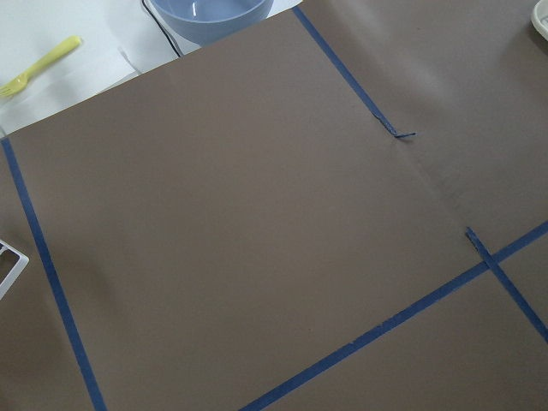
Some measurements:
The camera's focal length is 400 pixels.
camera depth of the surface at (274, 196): 44 cm
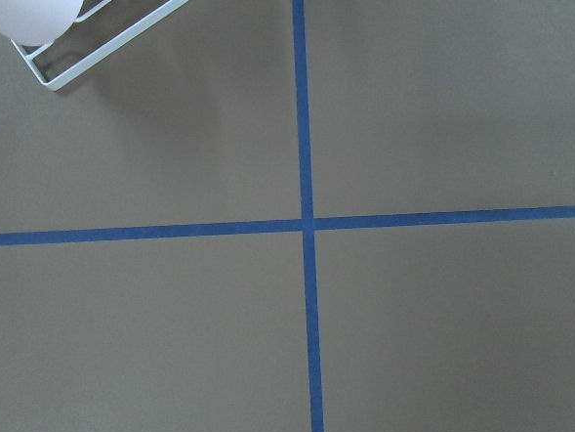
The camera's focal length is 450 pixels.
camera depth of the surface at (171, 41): 38 cm
